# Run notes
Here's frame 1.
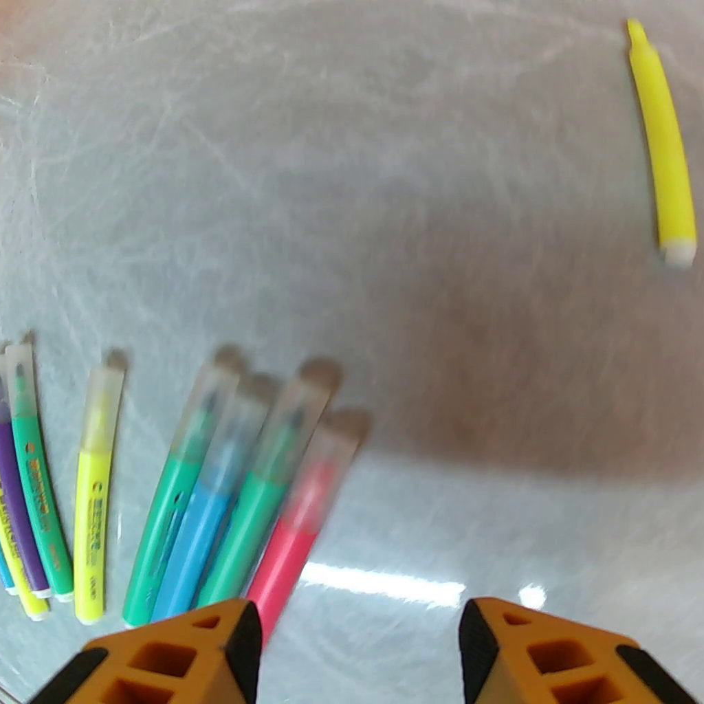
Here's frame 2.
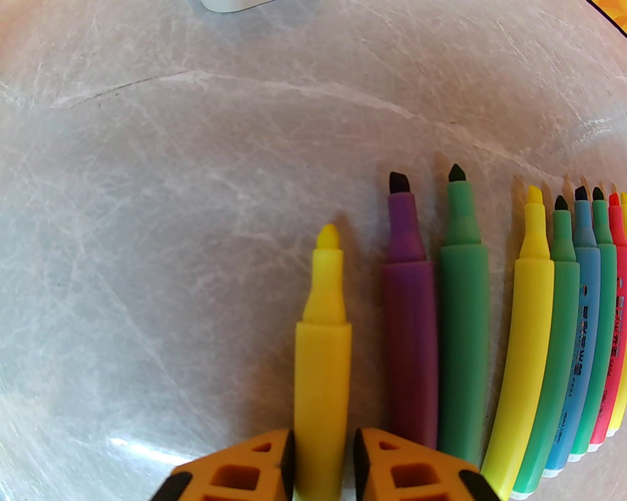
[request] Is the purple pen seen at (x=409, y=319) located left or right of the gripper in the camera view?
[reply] Right
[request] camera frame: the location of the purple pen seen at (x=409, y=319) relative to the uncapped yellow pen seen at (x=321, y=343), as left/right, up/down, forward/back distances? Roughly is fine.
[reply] Right: 23 mm, up: 5 mm, forward: 3 mm
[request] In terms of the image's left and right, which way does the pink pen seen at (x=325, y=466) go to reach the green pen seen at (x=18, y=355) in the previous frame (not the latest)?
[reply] Left
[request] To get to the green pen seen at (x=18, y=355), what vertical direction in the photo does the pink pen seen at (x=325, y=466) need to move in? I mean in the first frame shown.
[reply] Up
